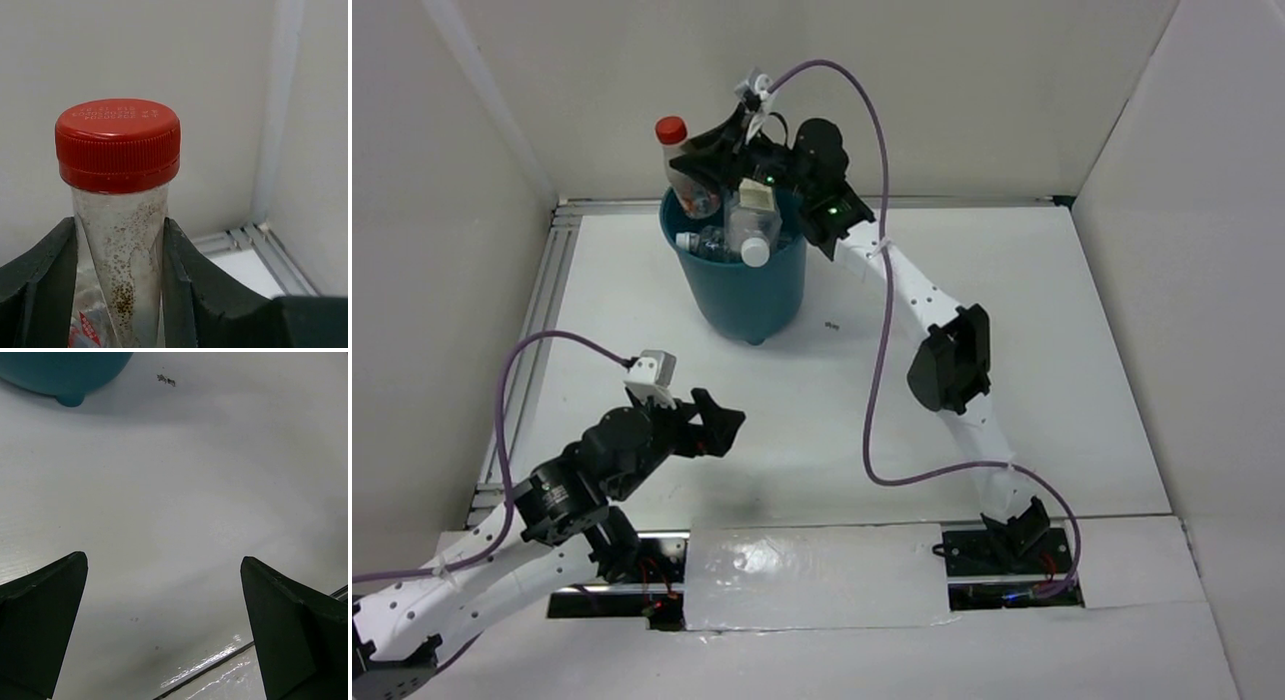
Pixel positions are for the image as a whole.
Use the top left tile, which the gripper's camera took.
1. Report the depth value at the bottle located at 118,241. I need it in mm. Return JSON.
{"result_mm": 122}
